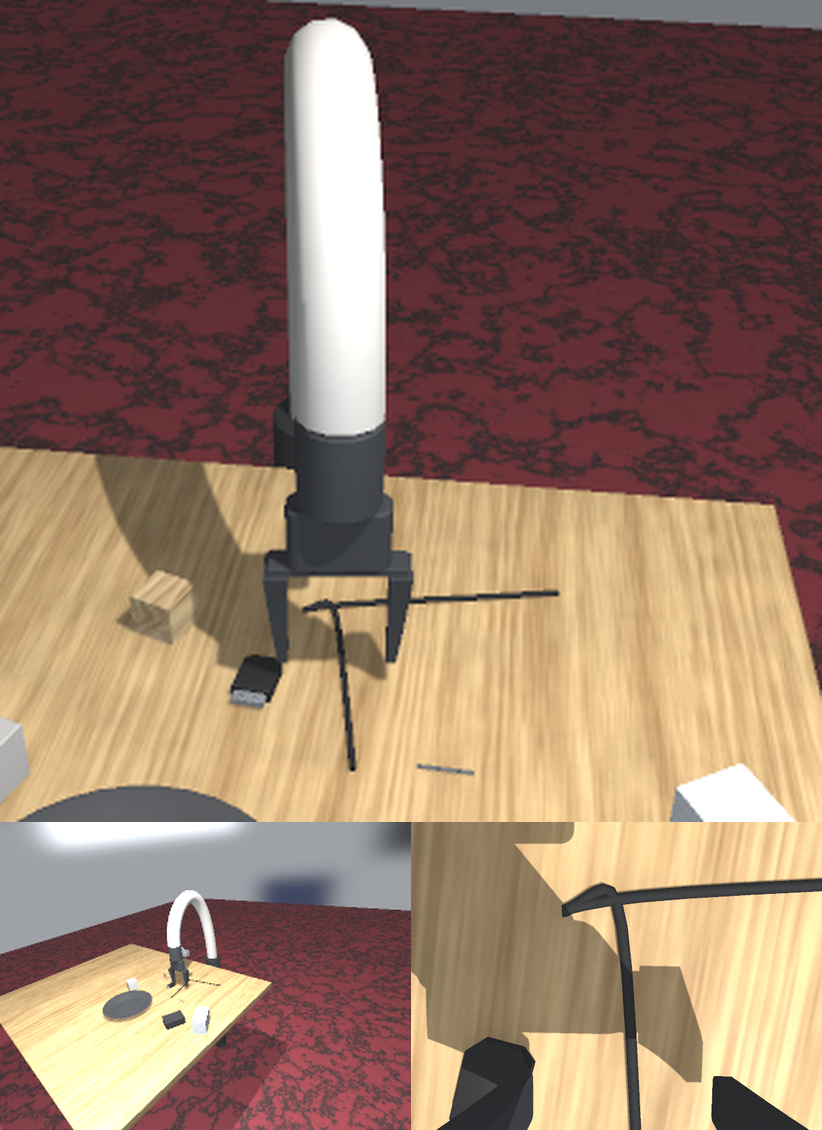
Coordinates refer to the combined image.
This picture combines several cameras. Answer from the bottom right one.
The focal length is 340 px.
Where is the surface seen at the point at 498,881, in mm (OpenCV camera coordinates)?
(-51, -41, 146)

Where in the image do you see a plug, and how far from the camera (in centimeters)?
[488, 1070], 14.3 centimeters

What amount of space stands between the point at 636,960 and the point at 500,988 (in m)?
0.062

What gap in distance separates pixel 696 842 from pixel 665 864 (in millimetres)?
16

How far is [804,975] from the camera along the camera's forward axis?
148mm

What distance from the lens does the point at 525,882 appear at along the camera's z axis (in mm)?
146

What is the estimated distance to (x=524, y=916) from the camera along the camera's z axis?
147mm

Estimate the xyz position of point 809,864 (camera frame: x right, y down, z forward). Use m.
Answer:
(0.083, -0.048, 0.143)

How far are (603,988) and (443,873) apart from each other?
0.085 m

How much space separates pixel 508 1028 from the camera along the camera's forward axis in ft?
0.497

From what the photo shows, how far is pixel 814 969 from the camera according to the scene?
0.147 m

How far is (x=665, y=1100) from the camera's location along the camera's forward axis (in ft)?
0.503

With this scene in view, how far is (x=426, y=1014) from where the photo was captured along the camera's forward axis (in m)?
0.151

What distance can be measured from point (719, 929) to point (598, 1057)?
0.079 m

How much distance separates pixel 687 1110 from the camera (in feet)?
0.504
